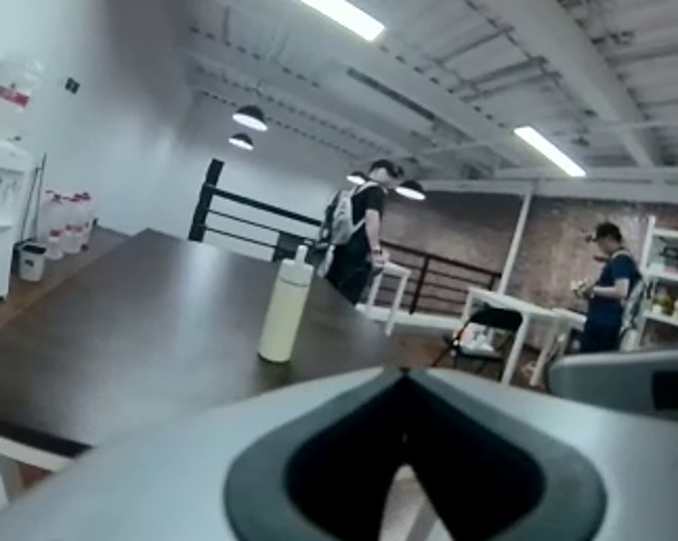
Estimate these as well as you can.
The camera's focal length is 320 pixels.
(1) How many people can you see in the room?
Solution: Two people
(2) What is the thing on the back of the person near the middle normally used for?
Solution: Carrying belongings
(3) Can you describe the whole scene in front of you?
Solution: I'm looking across a dark tabletop with a pale yellow bottle standing on it, in a large room with a white ceiling and bright lights. Two people in dark clothes and caps are standing farther back, near white tables, a dark railing and a brick wall. Large clear jugs and a small bin sit on the floor by the left wall.
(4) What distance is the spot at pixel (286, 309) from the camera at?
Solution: The photo places the spot at pixel (286, 309) at a depth of 1.8 feet.
